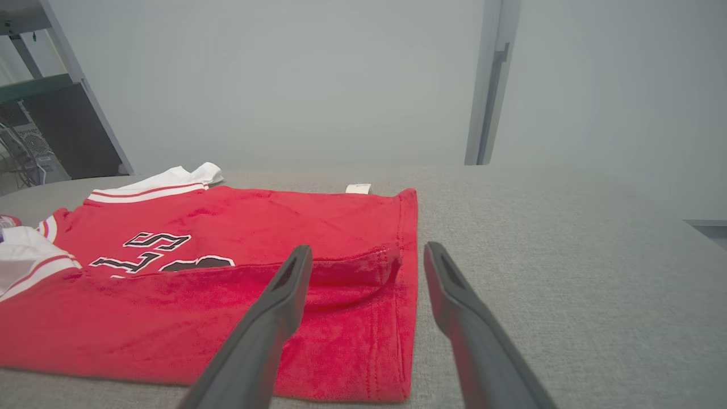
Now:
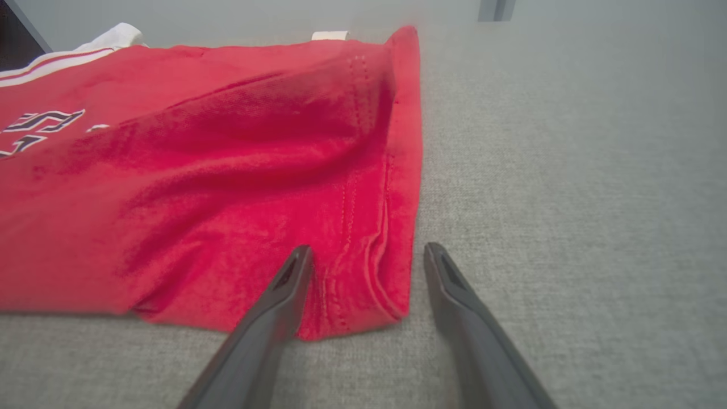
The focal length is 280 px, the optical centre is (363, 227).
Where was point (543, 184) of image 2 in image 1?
[491, 311]
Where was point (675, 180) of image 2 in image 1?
[577, 310]
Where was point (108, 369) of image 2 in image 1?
out of view
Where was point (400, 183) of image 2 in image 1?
[404, 309]
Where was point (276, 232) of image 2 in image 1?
[329, 338]
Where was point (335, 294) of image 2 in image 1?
[366, 380]
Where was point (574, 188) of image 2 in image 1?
[511, 315]
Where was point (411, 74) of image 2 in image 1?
[410, 227]
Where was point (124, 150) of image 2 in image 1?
[235, 278]
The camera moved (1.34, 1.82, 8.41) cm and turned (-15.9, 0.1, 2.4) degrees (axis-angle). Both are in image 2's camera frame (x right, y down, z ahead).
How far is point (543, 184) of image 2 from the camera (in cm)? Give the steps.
In image 1: (491, 311)
Lens distortion: small
Without the rotation = (491, 311) rotated by (15.9, -0.1, -2.4) degrees = (487, 226)
Shift in x = 487 − 543 = -56 px
Pixels from centre = 487 − 363 = 124 px
Depth = (focal length × move right − pixels from centre × move ahead) ÷ shift = (280 × 1.34 − 124 × 8.41) ÷ (-56) = (375.2 − 1042.84) ÷ (-56) = -667.64 ÷ (-56) = 11.9 cm
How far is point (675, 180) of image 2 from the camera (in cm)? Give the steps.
In image 1: (577, 310)
Lens distortion: too large to triangulate
Estimated depth ≈ 11.8 cm
